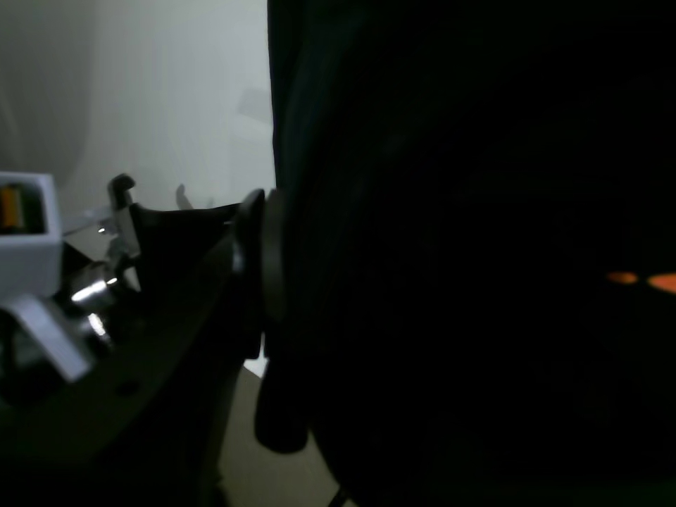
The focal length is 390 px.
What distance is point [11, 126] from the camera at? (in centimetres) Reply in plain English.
Along the camera's viewing axis, point [11, 126] is 40.0 centimetres out.
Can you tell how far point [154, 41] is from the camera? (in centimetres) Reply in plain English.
The estimated depth of point [154, 41] from the camera is 24.8 centimetres.
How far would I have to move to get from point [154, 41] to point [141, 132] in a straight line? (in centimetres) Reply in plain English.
The straight-line distance between point [154, 41] and point [141, 132] is 6.3 centimetres.
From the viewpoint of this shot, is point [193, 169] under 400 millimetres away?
Yes.
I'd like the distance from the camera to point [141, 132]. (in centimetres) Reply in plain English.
Point [141, 132] sits 27.5 centimetres from the camera.
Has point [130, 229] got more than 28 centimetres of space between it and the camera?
No.
